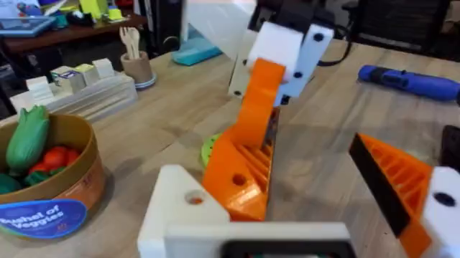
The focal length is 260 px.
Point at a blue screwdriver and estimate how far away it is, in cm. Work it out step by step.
Location: (438, 88)
Endpoints: (408, 92), (412, 72)
Size in pixels = √((412 − 408)² + (92 − 72)²) = 20 px
Real size ≈ 4.3 cm
Depth = focal length × real size / size in pixels = 260 × 4.3 / 20 = 55.9 cm
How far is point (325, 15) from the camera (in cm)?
20.5
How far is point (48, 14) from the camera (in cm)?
137.1
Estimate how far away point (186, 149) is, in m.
0.437
